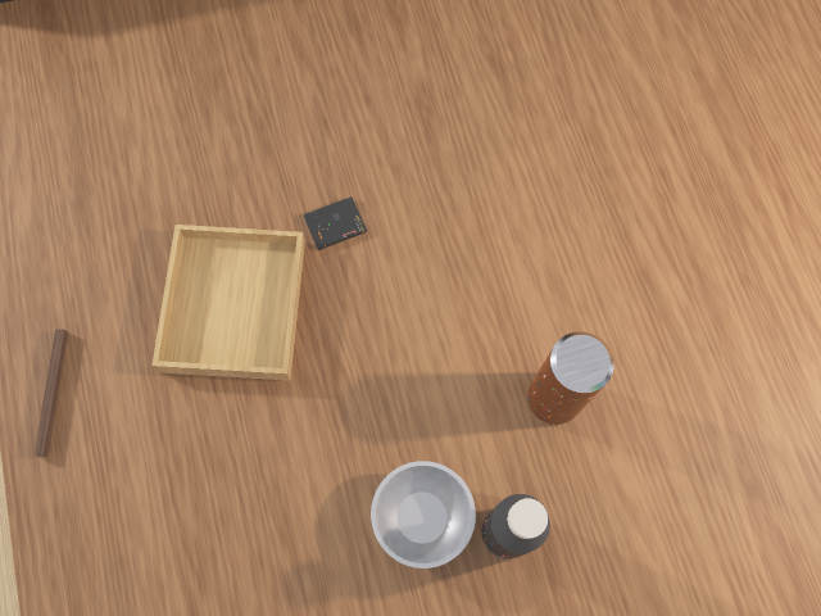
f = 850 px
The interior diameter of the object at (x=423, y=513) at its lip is 0.085 m.
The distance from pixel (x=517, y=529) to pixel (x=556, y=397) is 0.128 m.
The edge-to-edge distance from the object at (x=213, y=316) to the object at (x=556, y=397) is 0.231 m.
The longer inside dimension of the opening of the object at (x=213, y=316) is 0.138 m.
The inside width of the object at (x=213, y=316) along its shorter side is 0.118 m.
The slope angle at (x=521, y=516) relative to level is 0°.
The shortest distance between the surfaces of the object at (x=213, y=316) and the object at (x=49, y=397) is 0.093 m.
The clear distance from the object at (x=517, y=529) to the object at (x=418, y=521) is 0.010 m.
